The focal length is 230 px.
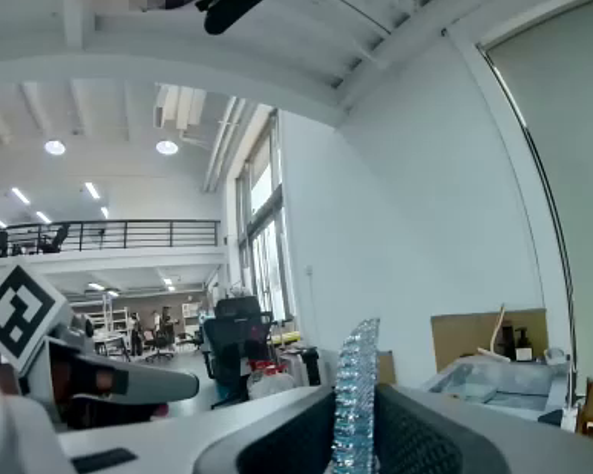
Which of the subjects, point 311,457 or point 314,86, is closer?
point 311,457

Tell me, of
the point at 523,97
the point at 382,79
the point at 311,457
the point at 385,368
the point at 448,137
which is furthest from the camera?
the point at 382,79

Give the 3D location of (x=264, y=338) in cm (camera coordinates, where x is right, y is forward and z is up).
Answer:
(-29.7, 185.7, -83.1)

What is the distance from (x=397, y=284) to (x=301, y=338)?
154.2 cm

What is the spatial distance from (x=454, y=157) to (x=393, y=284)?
33.91 inches

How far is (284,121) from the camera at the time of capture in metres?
3.286

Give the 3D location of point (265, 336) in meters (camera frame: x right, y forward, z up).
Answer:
(-0.283, 1.859, -0.819)

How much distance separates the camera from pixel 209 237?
708.4cm

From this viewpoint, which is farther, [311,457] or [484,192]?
[484,192]

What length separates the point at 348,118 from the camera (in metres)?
1.928

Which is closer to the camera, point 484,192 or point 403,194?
point 484,192

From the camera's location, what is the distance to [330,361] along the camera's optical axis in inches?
64.39

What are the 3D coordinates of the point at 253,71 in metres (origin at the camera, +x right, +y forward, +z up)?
(-0.358, 1.578, 1.189)

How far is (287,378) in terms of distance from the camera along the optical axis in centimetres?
136.0

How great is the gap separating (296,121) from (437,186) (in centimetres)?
226.0

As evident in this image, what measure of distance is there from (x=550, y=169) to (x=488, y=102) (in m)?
0.484

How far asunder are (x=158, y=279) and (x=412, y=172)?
6.893 meters

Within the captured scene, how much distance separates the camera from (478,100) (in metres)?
0.916

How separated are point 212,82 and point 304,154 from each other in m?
1.300

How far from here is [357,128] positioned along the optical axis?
1801mm

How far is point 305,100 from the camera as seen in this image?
175.0 centimetres

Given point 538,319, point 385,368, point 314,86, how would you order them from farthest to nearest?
point 314,86
point 385,368
point 538,319

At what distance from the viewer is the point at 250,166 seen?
5.994 m
